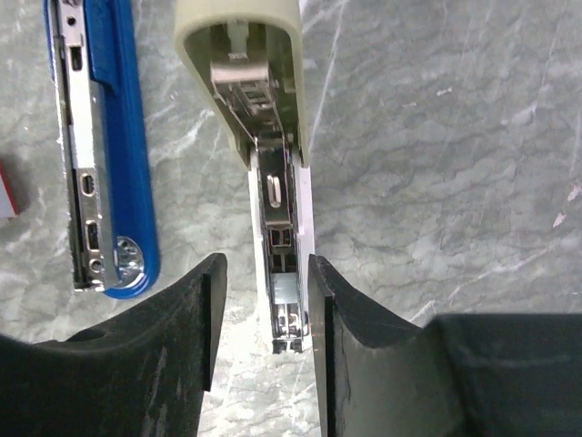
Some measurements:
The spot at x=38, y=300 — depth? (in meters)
0.214 meters.
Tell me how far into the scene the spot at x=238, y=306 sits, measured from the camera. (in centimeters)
20.9 centimeters.
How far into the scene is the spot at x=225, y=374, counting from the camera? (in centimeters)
21.5 centimeters.
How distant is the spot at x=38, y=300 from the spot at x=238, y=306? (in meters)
0.113 meters.
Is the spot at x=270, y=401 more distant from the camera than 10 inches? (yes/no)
No.
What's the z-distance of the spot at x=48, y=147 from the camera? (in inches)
8.0 inches.
